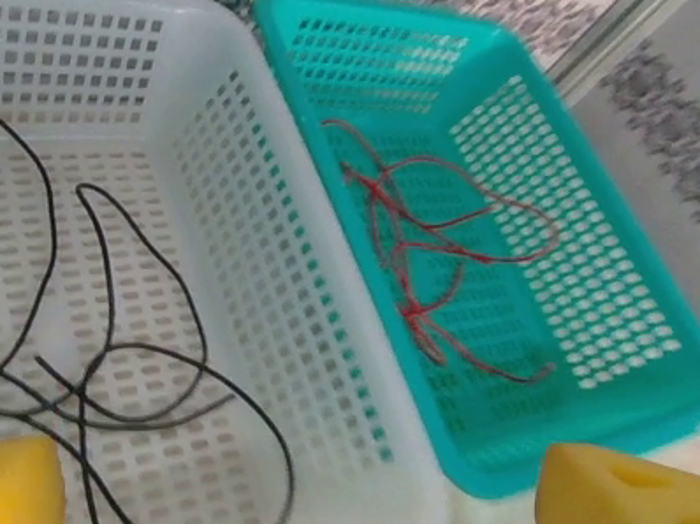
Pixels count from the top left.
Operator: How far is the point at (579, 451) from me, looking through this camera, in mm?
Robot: Approximately 90 mm.
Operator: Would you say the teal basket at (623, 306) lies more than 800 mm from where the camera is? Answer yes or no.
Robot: No.
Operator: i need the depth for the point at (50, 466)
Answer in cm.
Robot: About 9.0 cm.
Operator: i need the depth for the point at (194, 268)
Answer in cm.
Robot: It's 43.0 cm away.
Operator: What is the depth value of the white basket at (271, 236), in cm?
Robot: Approximately 39.5 cm.
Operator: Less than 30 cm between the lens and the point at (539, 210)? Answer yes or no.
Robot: No.
